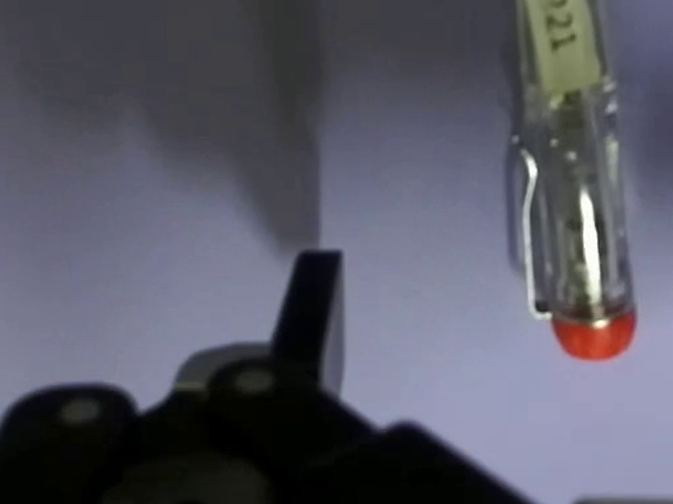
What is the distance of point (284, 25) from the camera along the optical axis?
163 mm

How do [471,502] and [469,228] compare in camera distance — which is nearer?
[471,502]

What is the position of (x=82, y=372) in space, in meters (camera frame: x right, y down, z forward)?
(-0.049, 0.023, 0.199)

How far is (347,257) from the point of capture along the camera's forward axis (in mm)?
182

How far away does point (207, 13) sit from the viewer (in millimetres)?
163

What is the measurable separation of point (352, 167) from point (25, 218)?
0.06 meters

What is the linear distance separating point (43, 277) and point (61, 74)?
4.1cm

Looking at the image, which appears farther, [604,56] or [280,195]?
[280,195]

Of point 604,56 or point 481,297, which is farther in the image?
point 481,297

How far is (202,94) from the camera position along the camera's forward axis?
17.0 cm

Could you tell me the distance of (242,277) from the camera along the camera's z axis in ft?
0.61

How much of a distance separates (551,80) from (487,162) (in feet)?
0.08

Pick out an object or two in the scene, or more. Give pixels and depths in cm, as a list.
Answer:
- screwdriver (576,139): 15.7 cm

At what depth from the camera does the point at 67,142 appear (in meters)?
0.18

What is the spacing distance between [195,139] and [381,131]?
0.108 feet

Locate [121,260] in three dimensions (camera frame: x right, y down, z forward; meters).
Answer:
(-0.040, 0.001, 0.186)

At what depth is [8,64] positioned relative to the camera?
0.559ft

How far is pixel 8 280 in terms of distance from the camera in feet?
0.62
